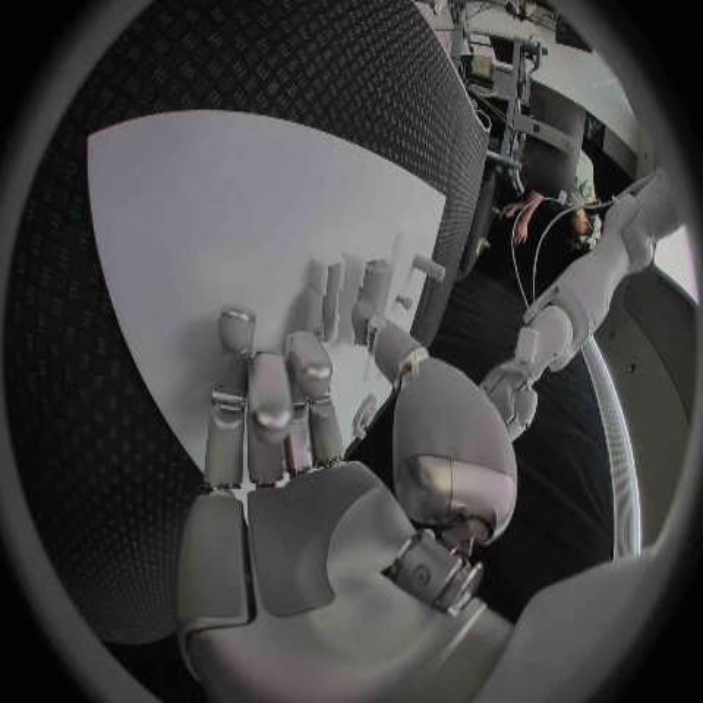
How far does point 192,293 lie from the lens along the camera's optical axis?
0.244ft

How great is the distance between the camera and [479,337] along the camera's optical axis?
1.528m

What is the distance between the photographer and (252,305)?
10.4 cm

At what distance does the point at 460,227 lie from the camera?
0.423 m

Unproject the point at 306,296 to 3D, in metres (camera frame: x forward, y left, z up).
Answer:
(0.134, 0.027, 0.030)

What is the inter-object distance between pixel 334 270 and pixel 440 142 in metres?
0.225

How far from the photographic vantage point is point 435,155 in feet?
0.624

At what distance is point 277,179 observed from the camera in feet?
0.269

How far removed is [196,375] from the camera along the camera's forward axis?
0.091 meters

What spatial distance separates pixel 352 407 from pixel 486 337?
5.946ft

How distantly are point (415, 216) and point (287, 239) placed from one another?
16.6 centimetres

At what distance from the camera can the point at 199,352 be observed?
0.289ft

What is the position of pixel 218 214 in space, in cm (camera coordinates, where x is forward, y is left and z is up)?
(6.9, 5.7, 4.9)

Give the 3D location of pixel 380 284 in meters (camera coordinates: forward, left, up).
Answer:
(0.148, -0.027, 0.041)

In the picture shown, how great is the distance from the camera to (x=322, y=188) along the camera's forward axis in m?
0.103

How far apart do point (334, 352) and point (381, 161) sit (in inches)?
5.48

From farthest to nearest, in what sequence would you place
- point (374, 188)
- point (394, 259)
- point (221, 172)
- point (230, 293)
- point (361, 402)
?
1. point (361, 402)
2. point (394, 259)
3. point (374, 188)
4. point (230, 293)
5. point (221, 172)

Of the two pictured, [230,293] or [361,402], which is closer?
[230,293]

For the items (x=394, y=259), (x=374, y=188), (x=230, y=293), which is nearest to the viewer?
(x=230, y=293)

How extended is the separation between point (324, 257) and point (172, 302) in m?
0.096

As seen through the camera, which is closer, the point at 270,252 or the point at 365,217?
the point at 270,252

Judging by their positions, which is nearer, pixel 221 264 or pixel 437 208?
pixel 221 264
